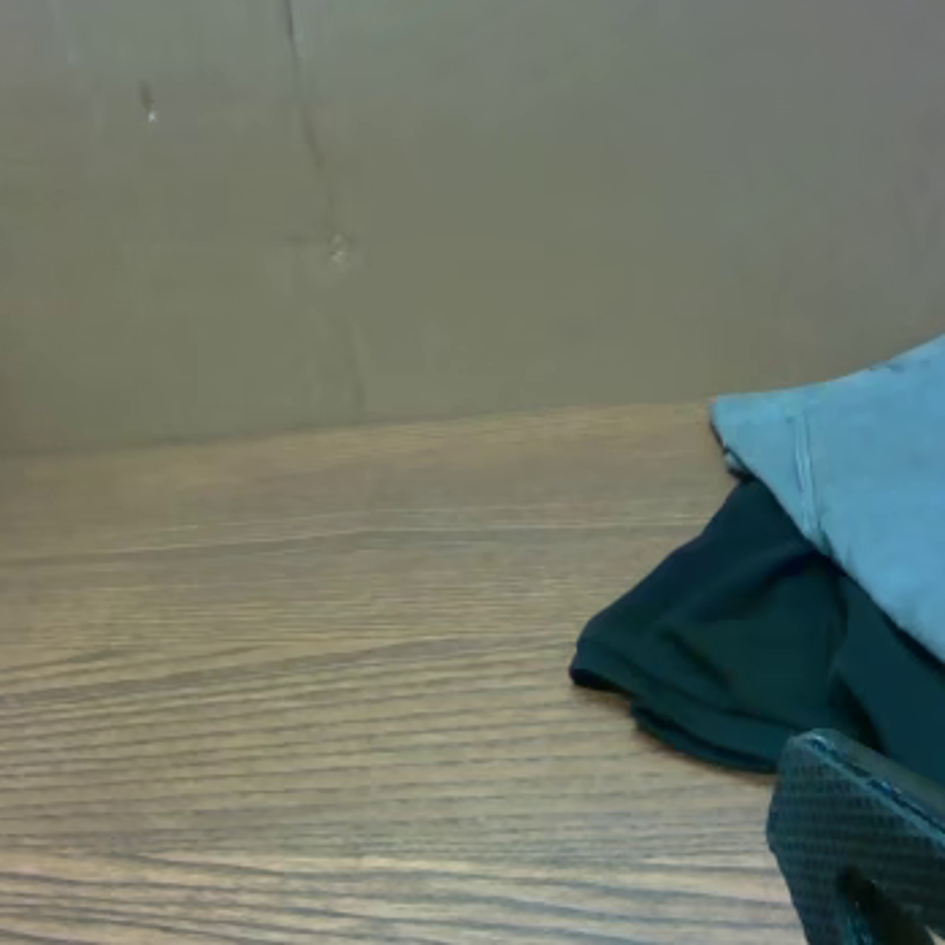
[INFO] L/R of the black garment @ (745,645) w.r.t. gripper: Right.
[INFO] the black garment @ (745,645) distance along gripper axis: 21.2 centimetres.
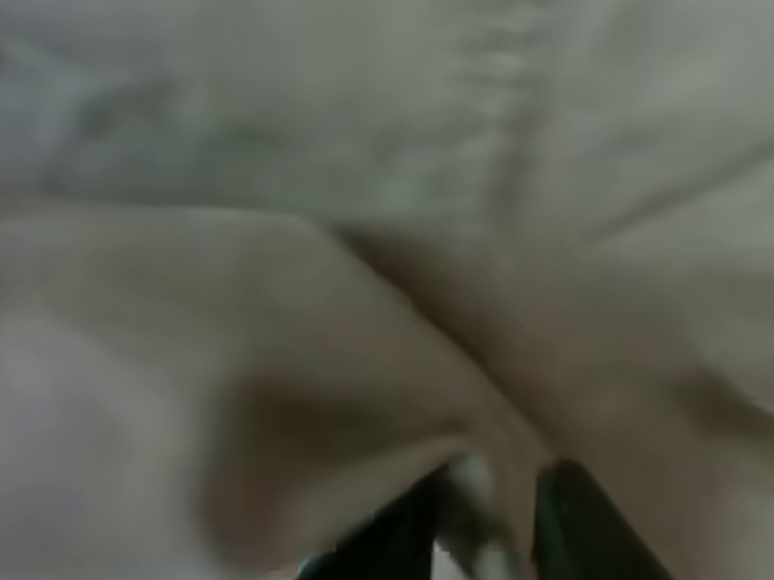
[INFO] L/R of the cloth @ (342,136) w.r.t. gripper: Left.
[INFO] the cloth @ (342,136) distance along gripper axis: 11.7 centimetres.
